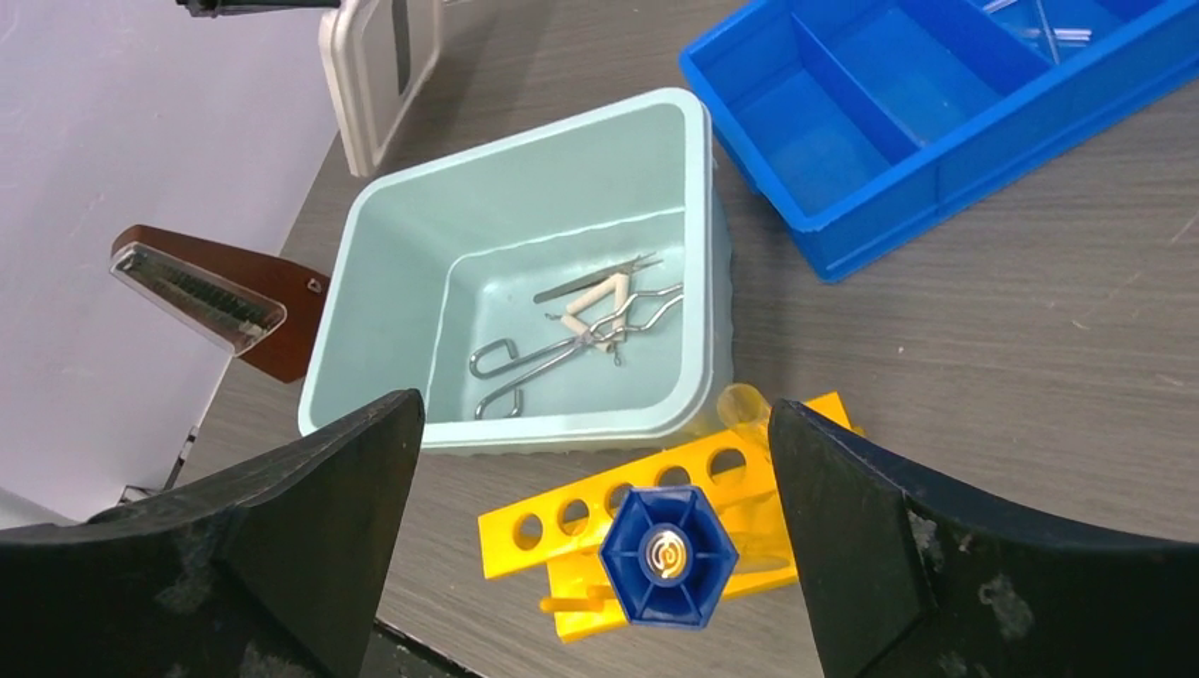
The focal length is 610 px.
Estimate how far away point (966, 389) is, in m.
0.369
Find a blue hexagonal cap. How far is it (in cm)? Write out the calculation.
Position in the image: (668, 554)
Endpoints: (668, 488), (668, 626)
Size in the image = 626 - 488 = 138 px
Physical size ~ 5.1 cm
Depth = focal length * physical size / size in the image = 610 * 5.1 / 138 = 22.5 cm
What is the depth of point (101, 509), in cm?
72.4
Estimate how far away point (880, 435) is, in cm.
38.1
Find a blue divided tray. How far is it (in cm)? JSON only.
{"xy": [897, 126], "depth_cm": 38.6}
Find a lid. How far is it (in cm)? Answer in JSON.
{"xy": [398, 48], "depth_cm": 67.7}
